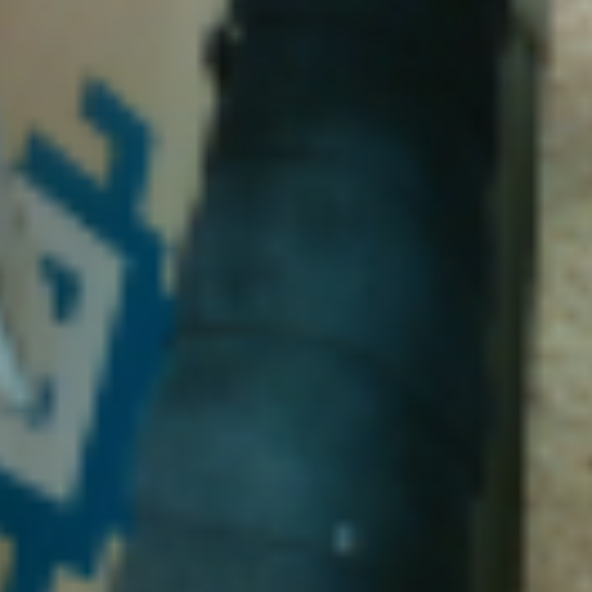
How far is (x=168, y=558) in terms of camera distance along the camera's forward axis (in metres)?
0.11

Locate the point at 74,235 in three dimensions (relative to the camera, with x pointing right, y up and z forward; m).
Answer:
(-0.030, 0.008, 0.194)

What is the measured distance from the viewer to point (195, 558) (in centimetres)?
11.1

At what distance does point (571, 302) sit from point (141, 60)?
106 mm

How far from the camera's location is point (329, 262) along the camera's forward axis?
4.79 inches

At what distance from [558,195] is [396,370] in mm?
171

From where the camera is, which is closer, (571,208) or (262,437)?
(262,437)

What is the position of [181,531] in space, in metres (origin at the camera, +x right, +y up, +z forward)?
(-0.009, -0.019, 0.113)

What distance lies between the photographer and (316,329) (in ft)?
0.39

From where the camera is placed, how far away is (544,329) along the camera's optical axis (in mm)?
273

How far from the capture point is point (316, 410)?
0.12 metres

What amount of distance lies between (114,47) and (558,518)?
0.12 m

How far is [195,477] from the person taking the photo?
0.377 feet

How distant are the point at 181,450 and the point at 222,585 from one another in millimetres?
13

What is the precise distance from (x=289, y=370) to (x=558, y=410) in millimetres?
158

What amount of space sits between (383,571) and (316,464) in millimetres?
10

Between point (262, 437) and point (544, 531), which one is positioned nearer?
point (262, 437)

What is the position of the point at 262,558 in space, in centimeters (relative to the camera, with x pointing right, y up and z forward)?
(-0.3, -2.0, 11.0)

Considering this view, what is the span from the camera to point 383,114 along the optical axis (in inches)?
5.12

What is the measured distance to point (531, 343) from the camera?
27.4 cm
